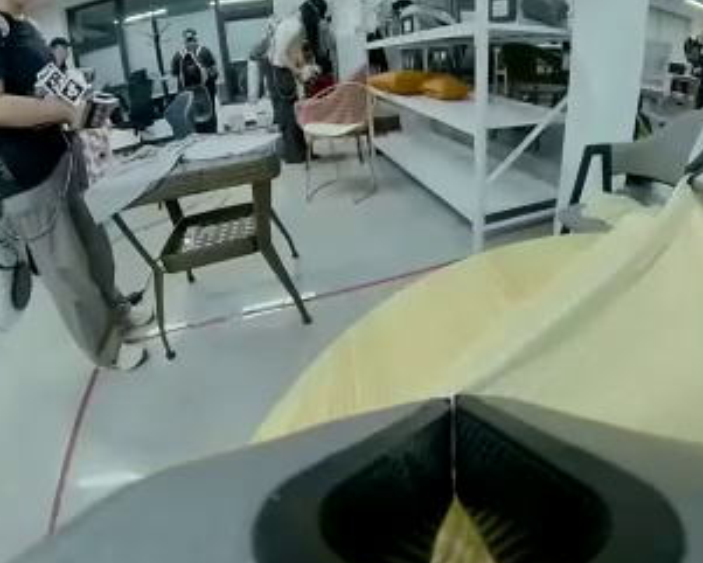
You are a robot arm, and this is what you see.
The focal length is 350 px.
> Is it the spot at pixel x=204, y=370 or the small table near x=223, y=213 that's closer to the camera?
A) the small table near x=223, y=213
B) the spot at pixel x=204, y=370
B)
> Measure the small table near x=223, y=213 to the spot at pixel x=606, y=1, straight line.
A) 4.65 m
B) 2.94 m
C) 1.17 m
D) 1.86 m
D)
> What's the depth of the spot at pixel x=241, y=314 in this frame?
A) 1.54 m
B) 3.05 m
A)
> what is distance of the spot at pixel x=230, y=325 to the camera
A) 2.69 m
B) 0.45 m
C) 1.48 m
D) 0.81 m
C)
> How far away from the viewer does the spot at pixel x=302, y=239 sit?
A) 1.09 m
B) 2.02 m
B)
> hey which is further back, the spot at pixel x=472, y=316 or the spot at pixel x=606, y=1
A) the spot at pixel x=472, y=316
B) the spot at pixel x=606, y=1
B)
